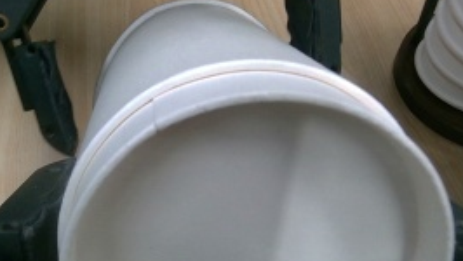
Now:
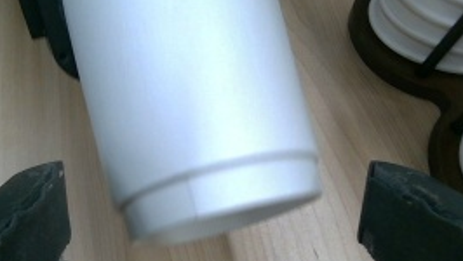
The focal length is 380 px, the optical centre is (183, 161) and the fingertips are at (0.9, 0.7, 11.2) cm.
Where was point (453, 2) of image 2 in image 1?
out of view
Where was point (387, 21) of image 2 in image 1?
[434, 70]
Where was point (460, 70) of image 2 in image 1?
out of view
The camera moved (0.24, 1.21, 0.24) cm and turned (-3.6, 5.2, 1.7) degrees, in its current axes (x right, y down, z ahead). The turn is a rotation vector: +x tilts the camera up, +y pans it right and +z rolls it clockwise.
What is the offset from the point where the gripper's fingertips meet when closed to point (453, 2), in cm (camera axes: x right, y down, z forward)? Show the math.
In image 1: out of view, so can't triangulate
Estimated depth ≈ 17.5 cm
Right of the camera ≈ 12.6 cm
Down from the camera ≈ -7.4 cm
Offset = (right, down, depth) − fingertips = (12.6, -7.4, 17.5) − (0.9, 0.7, 11.2) = (11.7, -8.1, 6.3) cm
Is that point where the fingertips would close? no
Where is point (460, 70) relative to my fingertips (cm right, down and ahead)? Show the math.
In image 1: out of view, so can't triangulate
Estimated depth ≈ 20.3 cm
Right of the camera ≈ 15.0 cm
Down from the camera ≈ -4.9 cm
Offset = (right, down, depth) − fingertips = (15.0, -4.9, 20.3) − (0.9, 0.7, 11.2) = (14.1, -5.6, 9.1) cm
Is that point where the fingertips would close? no
